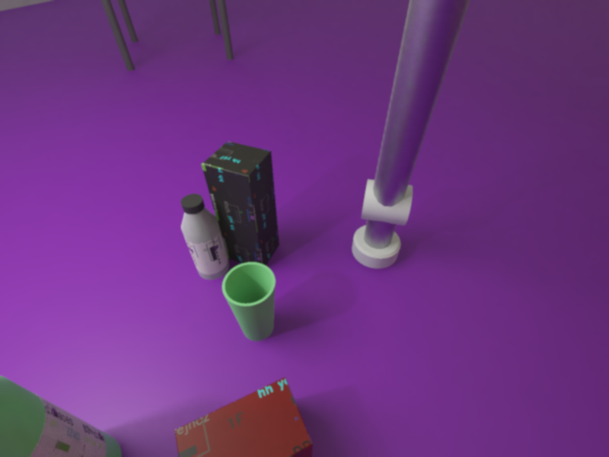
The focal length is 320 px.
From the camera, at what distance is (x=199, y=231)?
45.8 cm

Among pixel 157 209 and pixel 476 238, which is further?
pixel 157 209

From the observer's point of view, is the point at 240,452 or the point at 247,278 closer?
the point at 240,452

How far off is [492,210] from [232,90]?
34.46 inches

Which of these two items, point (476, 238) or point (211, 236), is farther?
point (476, 238)

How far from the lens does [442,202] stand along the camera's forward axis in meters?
0.67

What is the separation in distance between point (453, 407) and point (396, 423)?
7.7cm

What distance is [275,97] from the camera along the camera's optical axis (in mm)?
1044

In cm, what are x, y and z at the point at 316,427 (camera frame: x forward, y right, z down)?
(38.3, 1.4, 23.9)

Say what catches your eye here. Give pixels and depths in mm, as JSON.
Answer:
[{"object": "cup", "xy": [251, 290], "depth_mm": 450}, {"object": "bottle", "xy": [203, 238], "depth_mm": 465}, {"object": "box", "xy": [243, 201], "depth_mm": 443}]

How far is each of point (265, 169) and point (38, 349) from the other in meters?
0.41

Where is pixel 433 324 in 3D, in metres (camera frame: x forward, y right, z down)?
(0.476, 0.193, 0.144)

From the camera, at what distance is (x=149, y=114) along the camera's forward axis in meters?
0.96

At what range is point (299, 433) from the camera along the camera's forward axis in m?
0.31

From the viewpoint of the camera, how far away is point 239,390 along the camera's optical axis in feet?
1.35

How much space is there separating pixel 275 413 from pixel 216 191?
11.36 inches

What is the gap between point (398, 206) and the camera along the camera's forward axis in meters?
0.46

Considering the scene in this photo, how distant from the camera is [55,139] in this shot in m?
0.86
